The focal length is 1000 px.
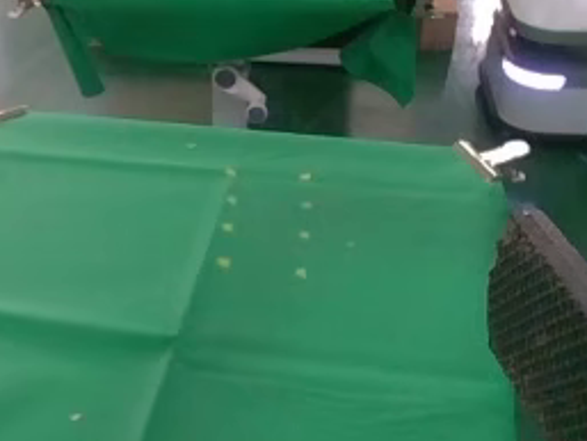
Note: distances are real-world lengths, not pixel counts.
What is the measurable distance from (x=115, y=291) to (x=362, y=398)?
0.745 feet

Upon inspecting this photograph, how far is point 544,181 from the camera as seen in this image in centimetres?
186.4

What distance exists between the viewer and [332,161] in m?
1.065

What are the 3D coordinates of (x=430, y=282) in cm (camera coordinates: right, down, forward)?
(11.5, 5.4, 91.4)

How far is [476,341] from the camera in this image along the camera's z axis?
85.2 centimetres

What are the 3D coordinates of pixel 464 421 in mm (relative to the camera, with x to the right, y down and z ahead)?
(122, 149, 775)

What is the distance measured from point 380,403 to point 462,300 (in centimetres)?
15.3

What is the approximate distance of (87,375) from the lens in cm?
76.5

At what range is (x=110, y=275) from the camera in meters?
0.869

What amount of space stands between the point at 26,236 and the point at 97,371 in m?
0.189

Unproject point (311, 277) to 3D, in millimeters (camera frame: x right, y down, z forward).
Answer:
(12, 50, 900)

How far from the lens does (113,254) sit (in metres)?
0.890

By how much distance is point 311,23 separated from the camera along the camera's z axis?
1971mm

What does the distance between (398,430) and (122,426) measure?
8.00 inches

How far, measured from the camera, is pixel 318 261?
91.8 centimetres

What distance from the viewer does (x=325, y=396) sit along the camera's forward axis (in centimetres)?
78.2
